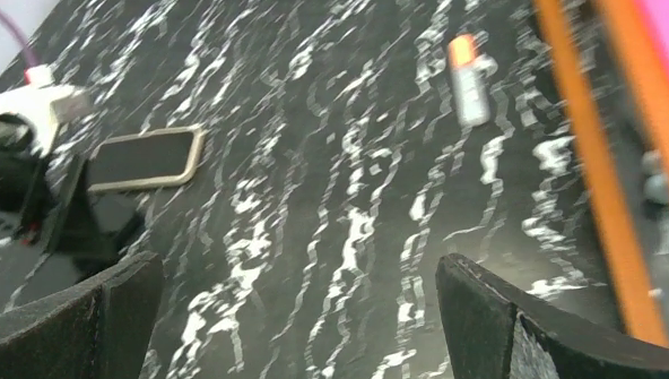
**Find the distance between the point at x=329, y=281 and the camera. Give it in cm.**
44.0

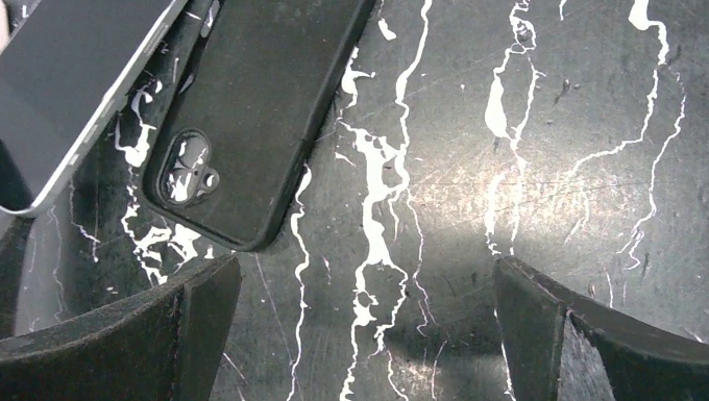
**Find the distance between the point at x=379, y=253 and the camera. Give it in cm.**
20.4

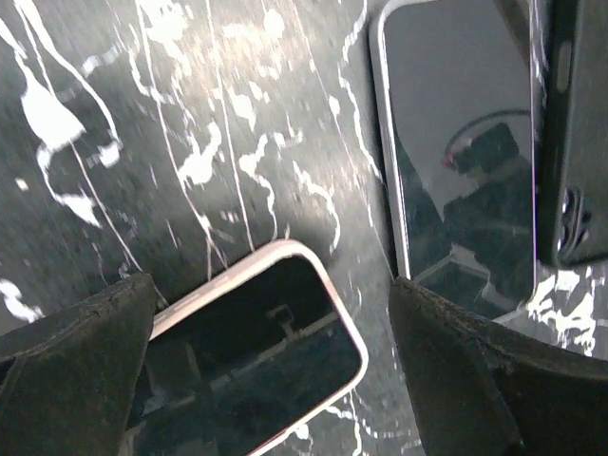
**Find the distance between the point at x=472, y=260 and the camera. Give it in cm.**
18.8

